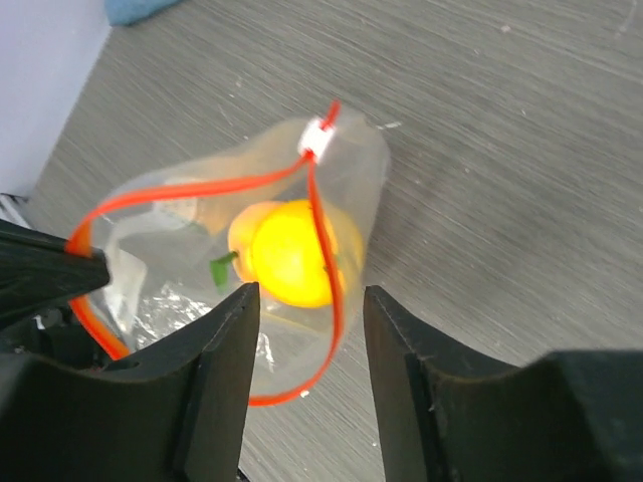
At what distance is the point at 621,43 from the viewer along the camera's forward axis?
29.8cm

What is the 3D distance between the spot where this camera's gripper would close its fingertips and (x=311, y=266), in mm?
115

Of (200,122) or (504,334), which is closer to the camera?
(504,334)

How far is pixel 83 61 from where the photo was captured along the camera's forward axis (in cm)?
55.9

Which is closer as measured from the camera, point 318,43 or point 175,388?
point 175,388

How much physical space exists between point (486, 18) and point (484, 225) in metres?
0.180

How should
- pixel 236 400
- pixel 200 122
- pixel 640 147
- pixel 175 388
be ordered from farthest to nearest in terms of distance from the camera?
pixel 200 122 > pixel 640 147 > pixel 236 400 > pixel 175 388

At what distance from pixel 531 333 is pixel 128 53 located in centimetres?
57.3

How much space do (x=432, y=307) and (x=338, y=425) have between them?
5.65 inches

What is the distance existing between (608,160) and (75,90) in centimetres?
64.7

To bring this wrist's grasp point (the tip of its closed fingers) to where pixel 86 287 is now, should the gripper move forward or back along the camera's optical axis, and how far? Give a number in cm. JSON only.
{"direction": "forward", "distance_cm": 5.2}

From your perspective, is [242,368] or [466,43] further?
[466,43]

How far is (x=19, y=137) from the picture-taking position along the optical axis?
0.581 metres

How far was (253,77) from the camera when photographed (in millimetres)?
434

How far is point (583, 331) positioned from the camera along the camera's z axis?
0.296 metres

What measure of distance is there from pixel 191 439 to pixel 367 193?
31.7cm

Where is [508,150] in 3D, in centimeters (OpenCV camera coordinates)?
(16.0, -7.9, 32.5)

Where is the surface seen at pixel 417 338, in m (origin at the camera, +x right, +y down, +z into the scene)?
(0.023, 0.022, 0.091)

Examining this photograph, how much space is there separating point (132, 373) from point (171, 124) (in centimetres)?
47.1

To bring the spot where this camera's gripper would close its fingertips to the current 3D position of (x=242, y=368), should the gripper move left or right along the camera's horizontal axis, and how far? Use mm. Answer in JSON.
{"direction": "left", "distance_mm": 19}

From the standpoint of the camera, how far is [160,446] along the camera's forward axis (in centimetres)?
6.0

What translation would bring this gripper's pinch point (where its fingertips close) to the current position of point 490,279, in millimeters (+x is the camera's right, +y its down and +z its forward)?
(146, 10, 175)

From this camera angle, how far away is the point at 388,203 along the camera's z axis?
36.4 cm

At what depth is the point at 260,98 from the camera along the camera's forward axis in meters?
0.429

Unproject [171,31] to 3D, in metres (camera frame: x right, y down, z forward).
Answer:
(-0.182, -0.269, 0.491)

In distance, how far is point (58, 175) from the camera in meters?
0.566

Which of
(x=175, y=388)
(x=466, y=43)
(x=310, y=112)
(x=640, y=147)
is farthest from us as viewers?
(x=310, y=112)
